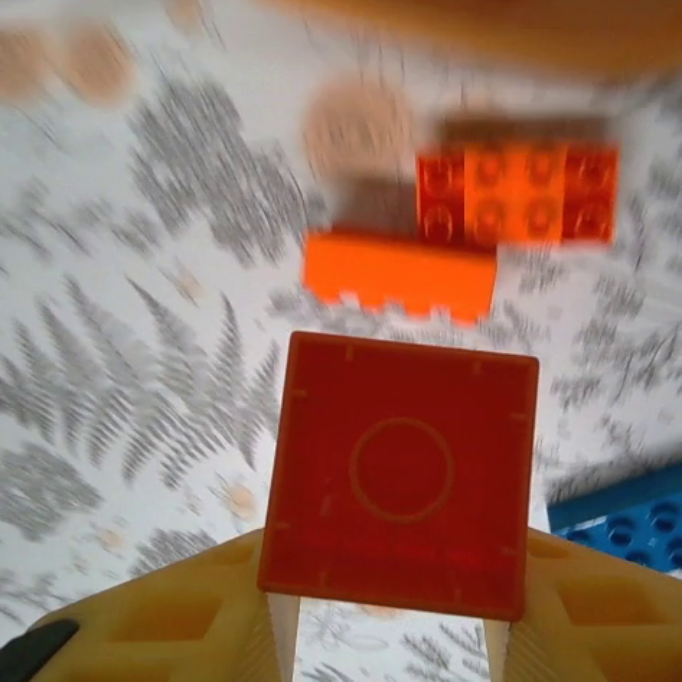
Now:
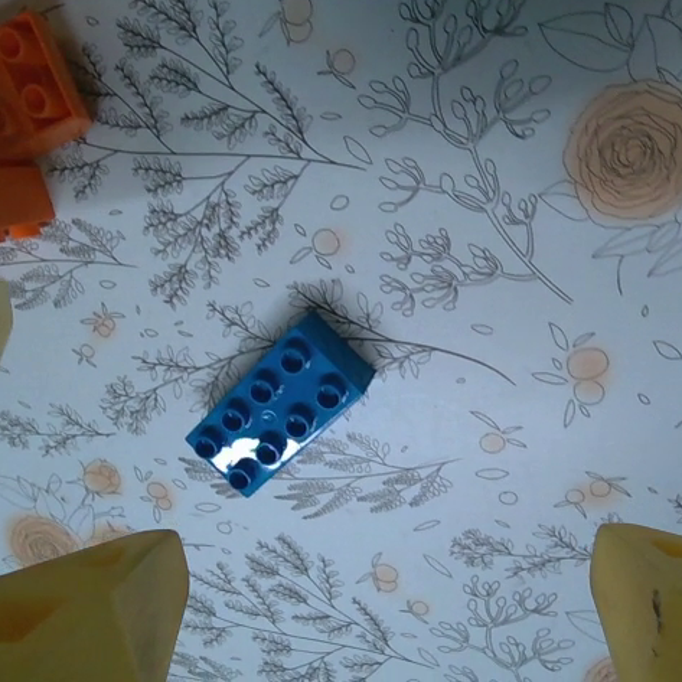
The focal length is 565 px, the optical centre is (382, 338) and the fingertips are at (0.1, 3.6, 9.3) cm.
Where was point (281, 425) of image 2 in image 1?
[660, 552]
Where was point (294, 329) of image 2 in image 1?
out of view
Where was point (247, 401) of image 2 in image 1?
[638, 524]
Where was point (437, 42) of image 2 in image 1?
out of view
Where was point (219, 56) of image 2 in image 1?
out of view
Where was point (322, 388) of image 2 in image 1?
out of view
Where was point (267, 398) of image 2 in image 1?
[669, 530]
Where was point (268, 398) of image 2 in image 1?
[670, 531]
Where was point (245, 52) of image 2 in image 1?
out of view
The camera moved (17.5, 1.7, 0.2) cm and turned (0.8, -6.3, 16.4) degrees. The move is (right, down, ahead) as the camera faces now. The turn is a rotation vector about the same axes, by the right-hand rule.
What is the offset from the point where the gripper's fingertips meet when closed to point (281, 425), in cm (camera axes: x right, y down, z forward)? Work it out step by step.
Same point in image 1: (660, 552)
Lens distortion: small
Corrected for the turn = (660, 552) rotated by (-0.8, 6.3, -16.4) degrees = (798, 473)
Shift in x = 798 − 281 = 517 px
Pixels from centre = 798 − 382 = 416 px
Depth = (focal length × move right − pixels from centre × move ahead) / shift = (565 × 17.5 − 416 × 0.2) / 517 = (9887.5 − 83.2) / 517 = 9804.3 / 517 = 19.0 cm
Right of the camera = (x − centre x) × depth / focal length = (281 − 382) × 19.0 / 565 = -3.4 cm
Down from the camera = (y − centre y) × depth / focal length = (425 − 338) × 19.0 / 565 = 2.9 cm
Offset = (right, down, depth) − fingertips = (-3.4, 2.9, 19.0) − (0.1, 3.6, 9.3) = (-3.5, -0.7, 9.7) cm
If I closed now, would that point be between the fingertips? no
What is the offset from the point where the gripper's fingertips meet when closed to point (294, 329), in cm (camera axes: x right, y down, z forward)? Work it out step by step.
Same point in image 1: out of view, so can't triangulate
Depth by eye ≈ 17.8 cm
Right of the camera = (x − centre x) × depth / focal length = (294 − 382) × 17.8 / 565 = -2.8 cm
Down from the camera = (y − centre y) × depth / focal length = (329 − 338) × 17.8 / 565 = -0.3 cm
Offset = (right, down, depth) − fingertips = (-2.8, -0.3, 17.8) − (0.1, 3.6, 9.3) = (-2.9, -3.9, 8.5) cm
If I closed now, would that point be between the fingertips? no
